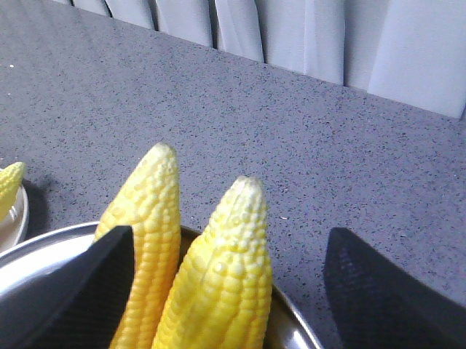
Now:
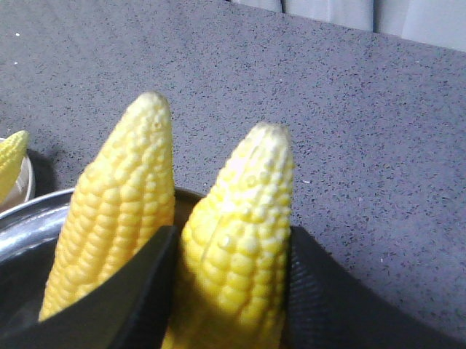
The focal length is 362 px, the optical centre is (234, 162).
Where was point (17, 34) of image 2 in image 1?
[12, 65]
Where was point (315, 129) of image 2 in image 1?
[292, 170]
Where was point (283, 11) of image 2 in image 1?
[265, 62]
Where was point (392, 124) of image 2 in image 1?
[359, 169]
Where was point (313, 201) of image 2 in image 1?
[290, 235]
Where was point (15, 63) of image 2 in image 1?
[9, 94]
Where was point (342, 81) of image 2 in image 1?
[316, 128]
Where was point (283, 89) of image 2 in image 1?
[264, 133]
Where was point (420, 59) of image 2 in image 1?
[383, 112]
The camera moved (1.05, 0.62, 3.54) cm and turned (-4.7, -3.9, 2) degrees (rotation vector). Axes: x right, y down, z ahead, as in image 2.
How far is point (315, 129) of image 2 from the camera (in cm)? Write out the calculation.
In image 1: (292, 170)
Lens distortion: small
Without the rotation = (292, 170) rotated by (4.7, 3.9, -2) degrees = (317, 138)
Shift in y = 138 − 129 = 9 px, too small to triangulate
Depth by eye ≈ 34.2 cm
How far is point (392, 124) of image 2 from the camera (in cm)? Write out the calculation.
In image 1: (359, 169)
Lens distortion: small
Without the rotation = (359, 169) rotated by (4.7, 3.9, -2) degrees = (387, 134)
Shift in y = 134 − 124 = 10 px
Pixels from centre = 134 − 162 = -28 px
Depth = (focal length × move down − pixels from centre × move ahead) / shift = (362 × 0.62 − (-28) × 3.54) / 10 = (224.44 − (-99.12)) / 10 = 323.56 / 10 = 32.4 cm
